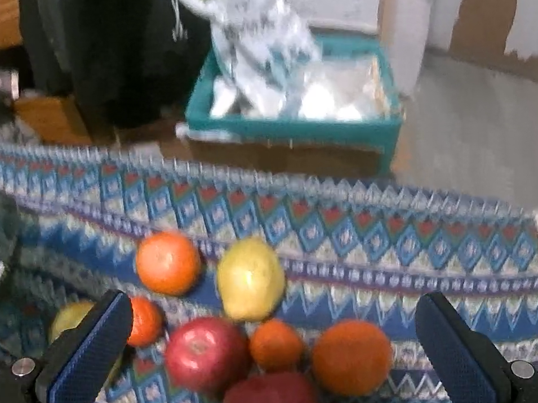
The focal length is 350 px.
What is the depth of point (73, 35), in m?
0.538
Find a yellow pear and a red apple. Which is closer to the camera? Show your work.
Yellow pear: pixel (249, 272), depth ≈ 29.4 cm
Red apple: pixel (205, 356), depth ≈ 24.9 cm
Depths: 24.9 < 29.4
Answer: red apple
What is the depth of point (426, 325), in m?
0.101
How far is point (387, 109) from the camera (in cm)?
51.3
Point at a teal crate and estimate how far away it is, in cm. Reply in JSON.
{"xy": [378, 134], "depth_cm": 53.0}
